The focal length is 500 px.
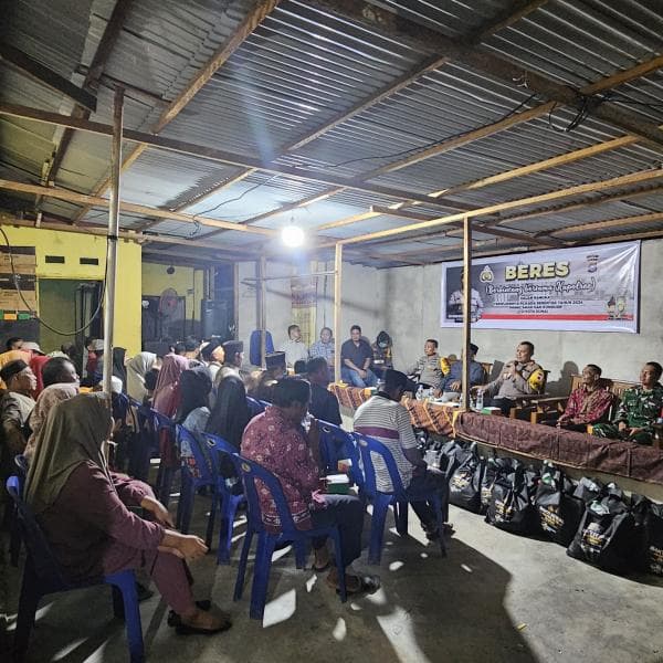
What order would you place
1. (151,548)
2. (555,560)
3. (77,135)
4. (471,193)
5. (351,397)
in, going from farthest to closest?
(351,397)
(471,193)
(77,135)
(555,560)
(151,548)

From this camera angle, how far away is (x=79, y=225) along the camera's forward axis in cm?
826

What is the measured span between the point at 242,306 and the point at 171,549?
927cm

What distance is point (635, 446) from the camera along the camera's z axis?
14.2ft

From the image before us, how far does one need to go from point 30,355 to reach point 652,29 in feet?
22.0

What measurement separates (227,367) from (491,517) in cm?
289

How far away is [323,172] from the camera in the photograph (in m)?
4.83

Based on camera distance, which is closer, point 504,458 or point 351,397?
point 504,458

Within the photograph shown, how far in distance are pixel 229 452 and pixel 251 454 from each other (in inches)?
9.3

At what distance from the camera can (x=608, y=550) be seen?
3744mm

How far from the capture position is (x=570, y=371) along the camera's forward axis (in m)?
8.98

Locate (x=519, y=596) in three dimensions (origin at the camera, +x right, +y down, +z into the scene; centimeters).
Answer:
(129, 181, 344)

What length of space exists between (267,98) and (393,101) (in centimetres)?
88

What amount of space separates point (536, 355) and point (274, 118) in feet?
24.4

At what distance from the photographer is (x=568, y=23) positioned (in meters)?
2.53

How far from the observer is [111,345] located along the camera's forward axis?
3.55 meters

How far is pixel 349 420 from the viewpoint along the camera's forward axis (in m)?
7.77

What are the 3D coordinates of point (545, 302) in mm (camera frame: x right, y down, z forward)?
(3629, -497, 8531)

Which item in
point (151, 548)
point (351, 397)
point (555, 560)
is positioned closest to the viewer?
point (151, 548)

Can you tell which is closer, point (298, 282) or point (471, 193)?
point (471, 193)

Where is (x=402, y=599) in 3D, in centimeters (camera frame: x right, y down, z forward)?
(48, 179, 336)

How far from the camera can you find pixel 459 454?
17.5ft

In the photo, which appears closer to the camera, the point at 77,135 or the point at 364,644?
the point at 364,644
